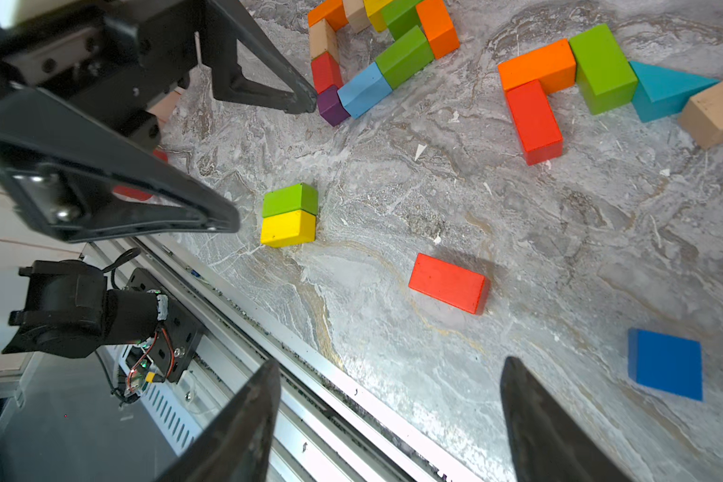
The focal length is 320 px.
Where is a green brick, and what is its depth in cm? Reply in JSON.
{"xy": [606, 78], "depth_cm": 25.2}
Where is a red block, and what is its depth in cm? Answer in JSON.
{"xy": [440, 280], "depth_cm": 26.1}
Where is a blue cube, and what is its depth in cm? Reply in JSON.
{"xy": [663, 357], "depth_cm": 18.9}
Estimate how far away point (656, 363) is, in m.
0.190
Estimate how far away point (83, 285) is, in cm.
33.7
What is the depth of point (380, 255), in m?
0.325
